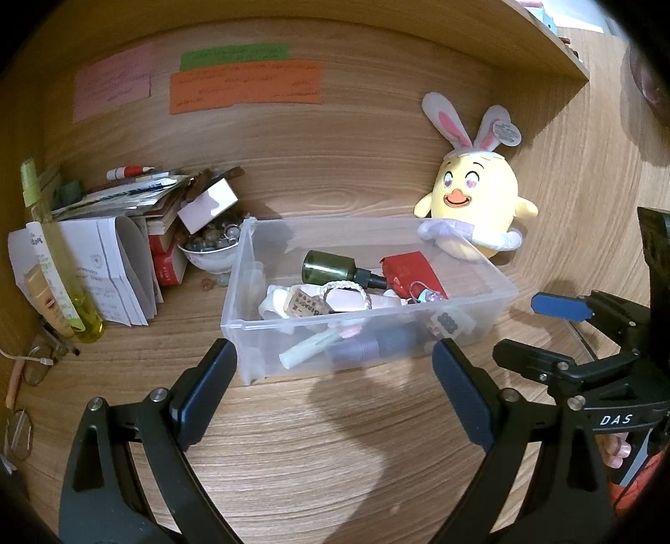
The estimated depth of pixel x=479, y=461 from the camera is 138 mm.
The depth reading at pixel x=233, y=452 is 145 mm.
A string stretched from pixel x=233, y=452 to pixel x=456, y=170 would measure 426 mm.
